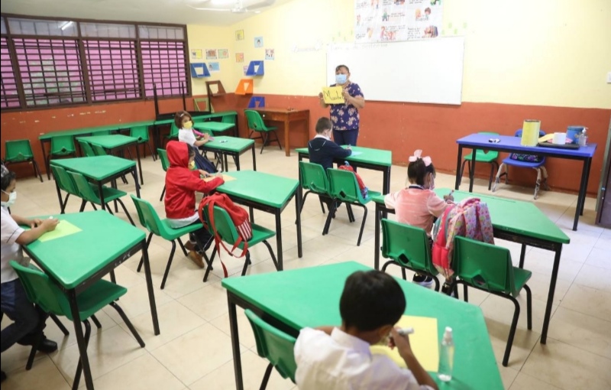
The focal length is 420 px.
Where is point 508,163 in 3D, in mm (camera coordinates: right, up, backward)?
(2463, 385, -5098)

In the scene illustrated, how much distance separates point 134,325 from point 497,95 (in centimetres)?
506

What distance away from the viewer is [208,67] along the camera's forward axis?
8680mm

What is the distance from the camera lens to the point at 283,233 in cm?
417

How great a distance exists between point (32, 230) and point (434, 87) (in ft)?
17.6

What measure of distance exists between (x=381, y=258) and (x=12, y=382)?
8.78 ft

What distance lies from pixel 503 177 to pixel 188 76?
6.15 meters

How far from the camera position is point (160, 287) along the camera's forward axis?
3.19 m

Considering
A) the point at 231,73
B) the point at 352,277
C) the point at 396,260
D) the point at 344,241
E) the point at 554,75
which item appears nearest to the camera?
the point at 352,277

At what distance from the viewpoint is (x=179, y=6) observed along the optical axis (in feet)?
23.0

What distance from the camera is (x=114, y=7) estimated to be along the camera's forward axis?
6562 millimetres

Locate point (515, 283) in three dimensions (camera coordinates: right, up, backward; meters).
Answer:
(1.15, -0.48, -2.30)

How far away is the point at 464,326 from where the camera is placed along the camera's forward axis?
4.83ft

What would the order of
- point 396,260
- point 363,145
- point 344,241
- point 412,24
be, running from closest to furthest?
1. point 396,260
2. point 344,241
3. point 412,24
4. point 363,145

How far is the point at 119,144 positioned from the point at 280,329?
475 cm

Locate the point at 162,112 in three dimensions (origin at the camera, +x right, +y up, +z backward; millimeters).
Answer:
(-2783, 1610, -8156)

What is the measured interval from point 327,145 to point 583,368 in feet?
8.83

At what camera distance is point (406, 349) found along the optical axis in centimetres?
122

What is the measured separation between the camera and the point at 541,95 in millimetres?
5176

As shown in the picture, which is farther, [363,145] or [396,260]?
[363,145]

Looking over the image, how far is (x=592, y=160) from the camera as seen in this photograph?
16.2ft

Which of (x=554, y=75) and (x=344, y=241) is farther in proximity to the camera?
(x=554, y=75)

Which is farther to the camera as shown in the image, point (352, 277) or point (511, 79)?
point (511, 79)
